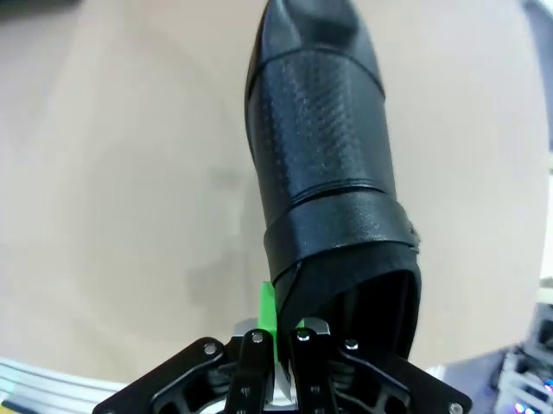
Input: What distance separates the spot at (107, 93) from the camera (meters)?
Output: Somewhere near 0.236m.
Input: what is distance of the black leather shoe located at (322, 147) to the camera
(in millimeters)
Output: Depth: 135mm.
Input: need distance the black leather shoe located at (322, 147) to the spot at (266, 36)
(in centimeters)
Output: About 6.9cm apart.
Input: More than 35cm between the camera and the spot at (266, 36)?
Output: no
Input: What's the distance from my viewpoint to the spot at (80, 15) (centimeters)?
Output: Maybe 22.1cm.
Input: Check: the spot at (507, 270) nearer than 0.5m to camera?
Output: yes
